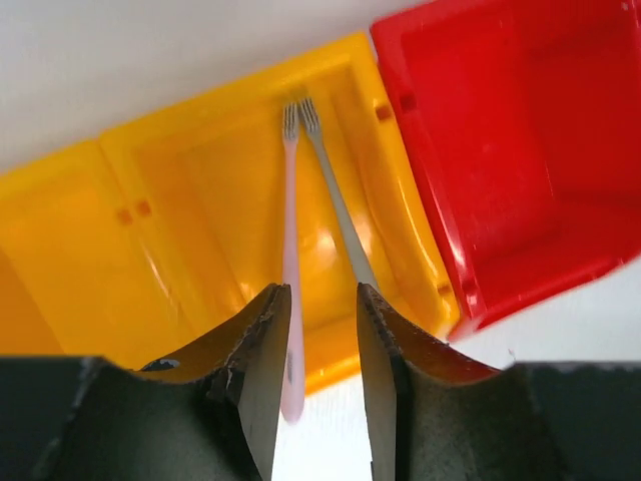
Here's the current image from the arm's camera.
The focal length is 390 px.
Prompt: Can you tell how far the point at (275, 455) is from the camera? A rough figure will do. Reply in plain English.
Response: Looks like 29 cm.

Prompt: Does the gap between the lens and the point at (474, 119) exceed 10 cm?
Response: yep

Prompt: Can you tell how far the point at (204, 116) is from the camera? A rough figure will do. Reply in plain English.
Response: Its depth is about 16 cm.

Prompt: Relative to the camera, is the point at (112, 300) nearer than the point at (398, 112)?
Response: nope

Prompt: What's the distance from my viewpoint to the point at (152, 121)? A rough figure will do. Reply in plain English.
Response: I'd estimate 16 cm.

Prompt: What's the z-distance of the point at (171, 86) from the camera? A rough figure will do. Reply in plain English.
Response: I'd say 23 cm.

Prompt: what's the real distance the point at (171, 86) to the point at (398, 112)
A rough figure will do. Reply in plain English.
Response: Approximately 14 cm.

